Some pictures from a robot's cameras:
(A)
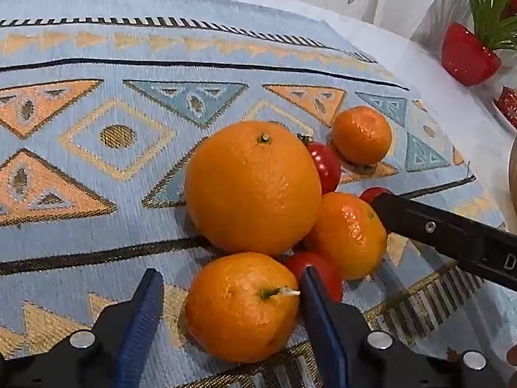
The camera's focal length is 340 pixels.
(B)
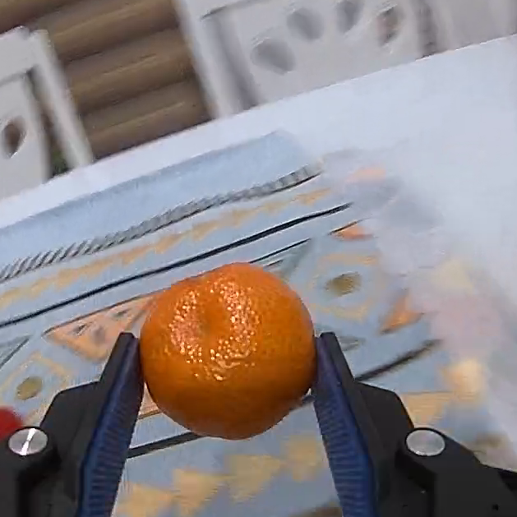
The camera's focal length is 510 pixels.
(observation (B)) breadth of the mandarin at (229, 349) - 0.040 m
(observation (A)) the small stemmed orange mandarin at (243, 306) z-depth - 0.102 m
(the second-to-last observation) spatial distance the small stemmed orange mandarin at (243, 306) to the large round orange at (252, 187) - 0.042 m
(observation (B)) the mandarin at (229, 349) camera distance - 0.104 m
